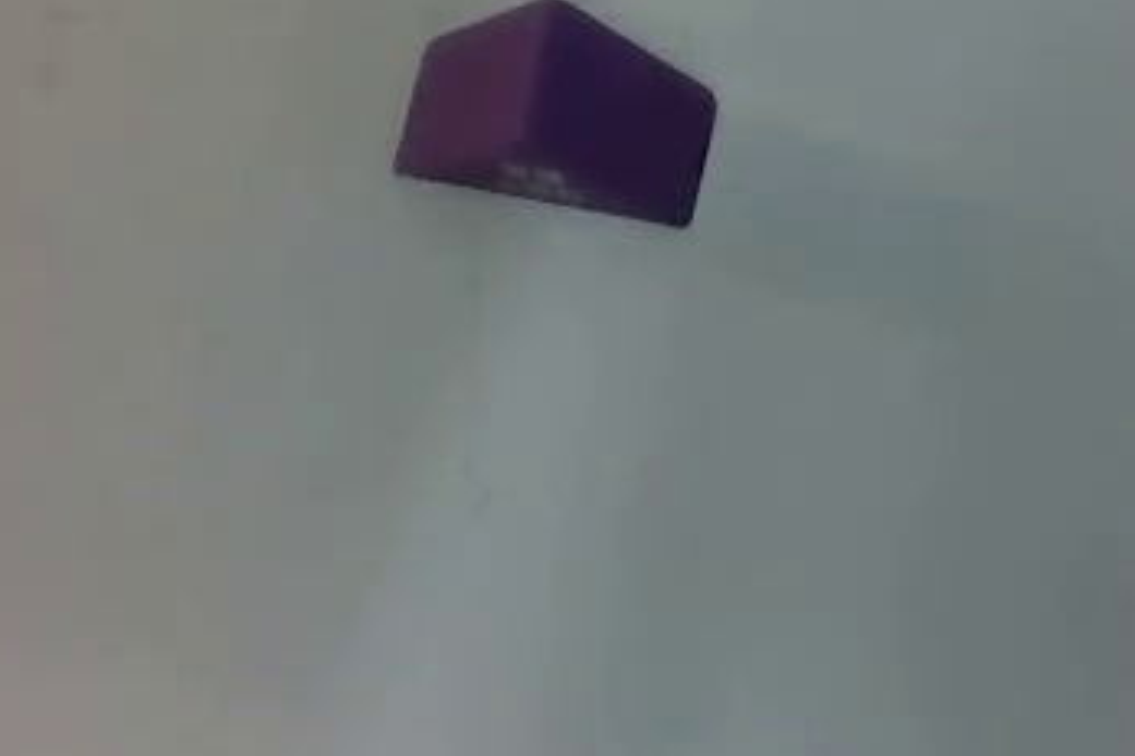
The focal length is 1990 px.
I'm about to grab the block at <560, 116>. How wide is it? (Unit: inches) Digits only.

1.4

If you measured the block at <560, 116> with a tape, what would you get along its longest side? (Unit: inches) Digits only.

2.3

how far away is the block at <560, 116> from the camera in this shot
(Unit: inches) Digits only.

14.2

